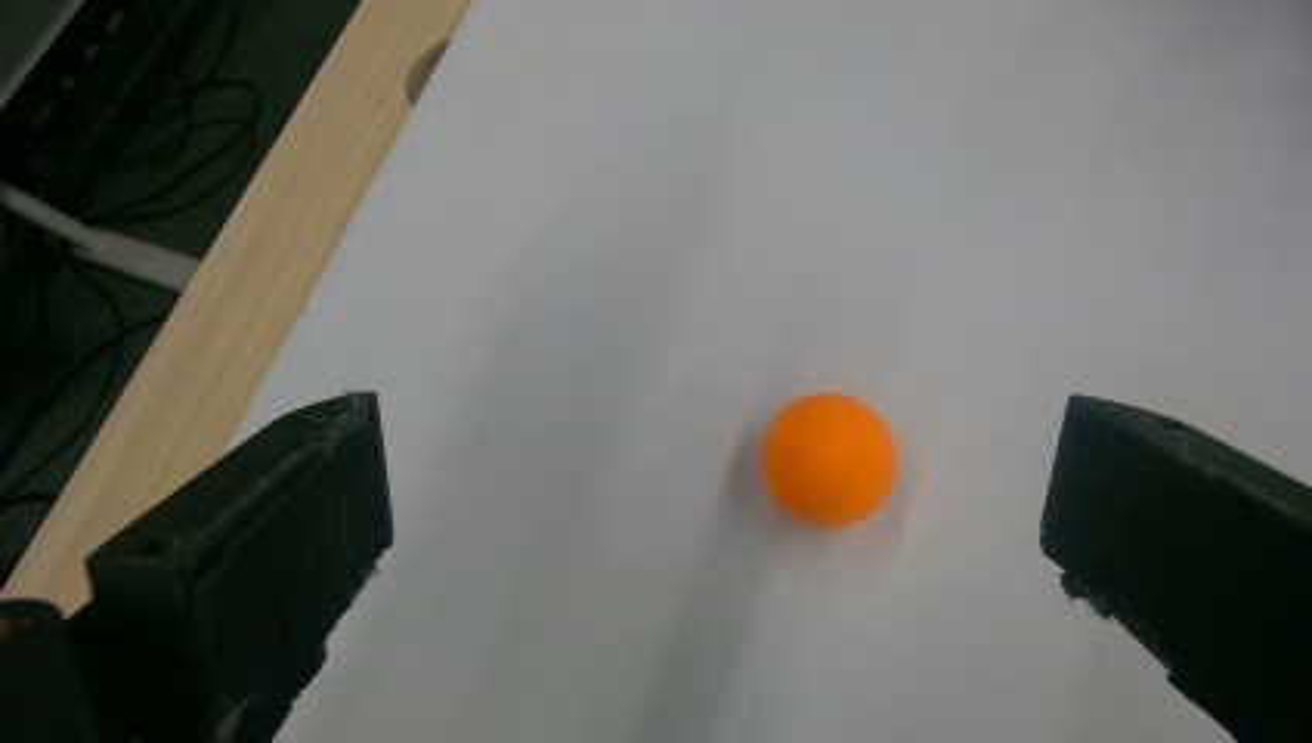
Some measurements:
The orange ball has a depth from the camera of 193 mm.
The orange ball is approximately 39 mm in width.
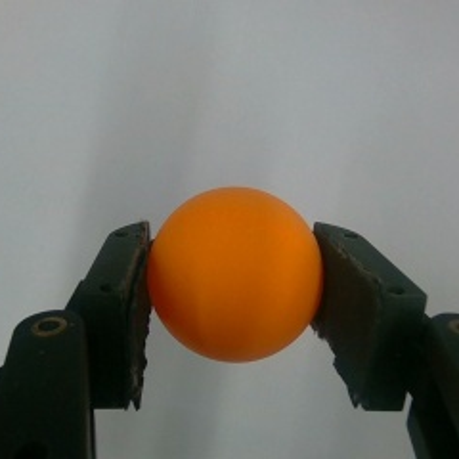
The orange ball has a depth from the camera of 79 mm.
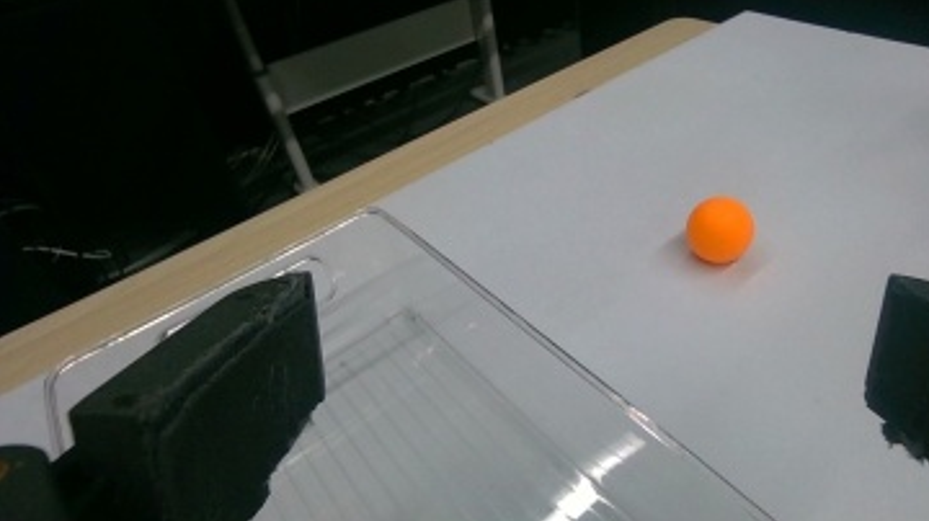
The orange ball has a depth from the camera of 332 mm.
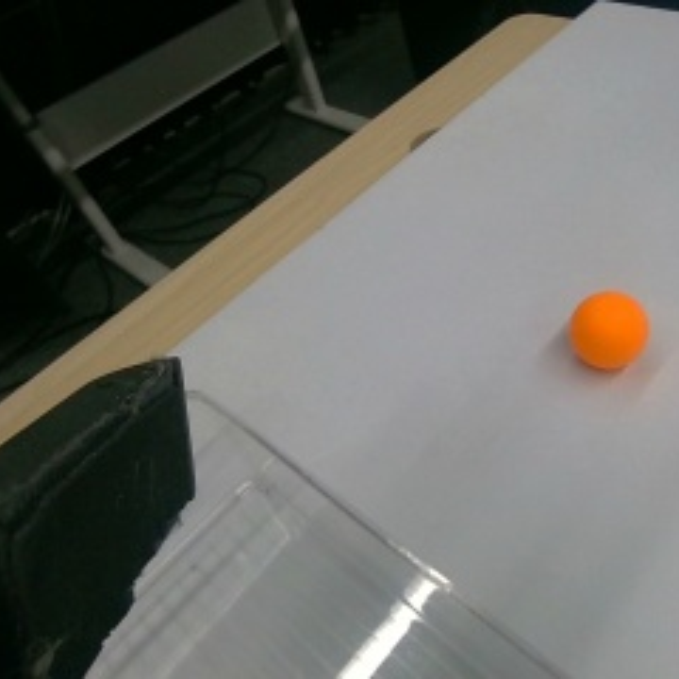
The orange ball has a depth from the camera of 309 mm.
